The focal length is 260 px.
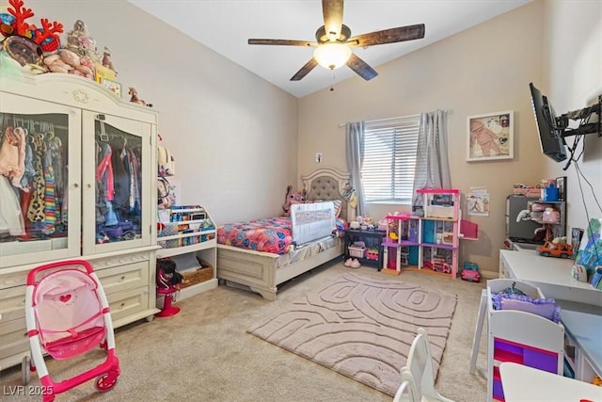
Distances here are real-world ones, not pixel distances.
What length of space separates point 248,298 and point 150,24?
10.5 feet

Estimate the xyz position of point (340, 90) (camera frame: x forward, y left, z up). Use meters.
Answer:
(4.73, -0.71, 1.99)

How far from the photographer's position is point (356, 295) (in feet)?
9.52

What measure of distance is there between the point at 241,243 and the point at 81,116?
1.83m

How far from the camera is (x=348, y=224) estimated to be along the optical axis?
14.4 ft

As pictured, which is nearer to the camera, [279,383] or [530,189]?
[279,383]

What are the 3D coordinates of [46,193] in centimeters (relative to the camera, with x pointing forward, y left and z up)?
(183, 178, 5)

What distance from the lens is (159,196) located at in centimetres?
259

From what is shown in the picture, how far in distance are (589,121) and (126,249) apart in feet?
11.8

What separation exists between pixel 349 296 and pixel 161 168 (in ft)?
7.78

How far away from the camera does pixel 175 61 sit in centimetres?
313

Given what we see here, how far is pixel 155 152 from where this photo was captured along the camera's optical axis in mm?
2402

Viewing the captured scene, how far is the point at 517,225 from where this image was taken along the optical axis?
2.92 m

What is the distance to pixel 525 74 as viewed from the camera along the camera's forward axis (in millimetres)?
3320

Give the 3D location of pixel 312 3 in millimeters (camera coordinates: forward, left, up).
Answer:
(2814, -126, 2121)

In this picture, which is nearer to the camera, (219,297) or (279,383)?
(279,383)

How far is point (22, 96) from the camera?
1.68 m

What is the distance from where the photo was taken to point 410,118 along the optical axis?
4.09 metres

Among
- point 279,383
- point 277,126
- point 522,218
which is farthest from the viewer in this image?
point 277,126

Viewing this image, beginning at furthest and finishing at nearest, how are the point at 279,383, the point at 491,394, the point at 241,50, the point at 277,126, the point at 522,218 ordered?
the point at 277,126, the point at 241,50, the point at 522,218, the point at 279,383, the point at 491,394

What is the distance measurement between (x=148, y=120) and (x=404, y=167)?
140 inches

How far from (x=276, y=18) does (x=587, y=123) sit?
3.00 meters

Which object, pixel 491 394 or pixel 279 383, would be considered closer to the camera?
pixel 491 394
